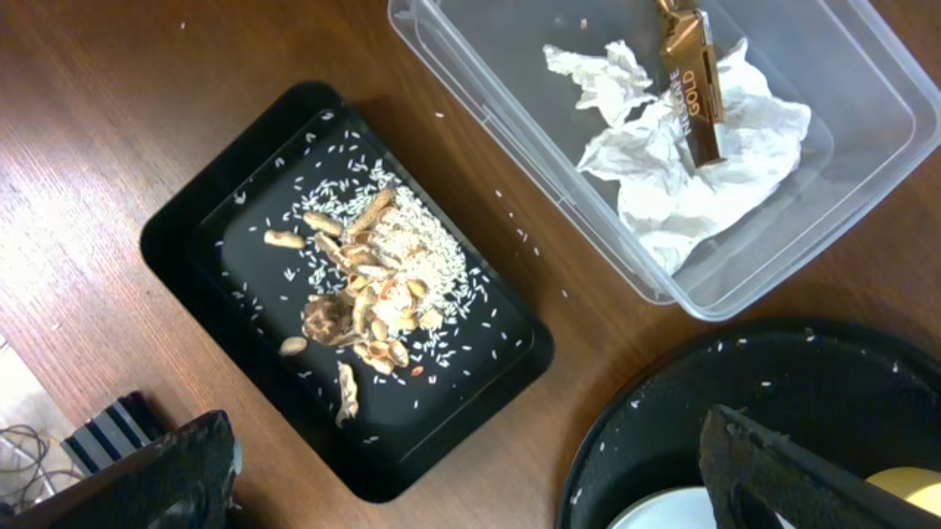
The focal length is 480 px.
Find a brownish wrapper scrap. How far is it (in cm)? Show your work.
Pixel: (687, 49)
Edge pixels: (671, 85), (718, 75)
Apparent span = √((718 − 671)² + (85 − 75)²) = 48 px
Actual span ≈ 3.3 cm
Distance from the camera = focal length × actual span / apparent span = 480 × 3.3 / 48 = 33.0 cm
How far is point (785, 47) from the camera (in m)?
0.332
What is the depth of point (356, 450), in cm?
37.8
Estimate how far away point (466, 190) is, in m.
0.377
